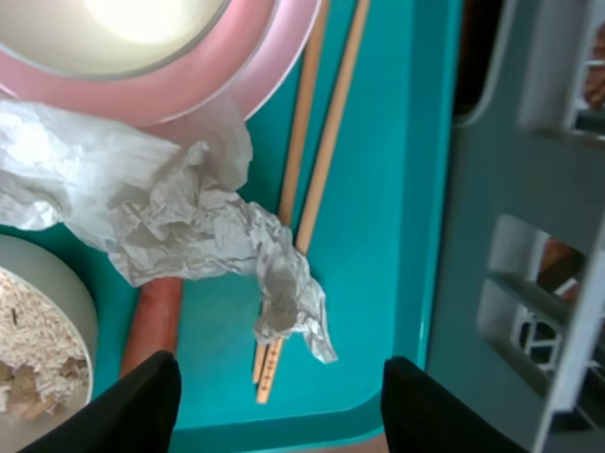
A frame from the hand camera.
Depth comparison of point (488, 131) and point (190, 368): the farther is point (190, 368).
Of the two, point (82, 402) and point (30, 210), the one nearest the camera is point (30, 210).
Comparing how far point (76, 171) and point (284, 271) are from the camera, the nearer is point (76, 171).
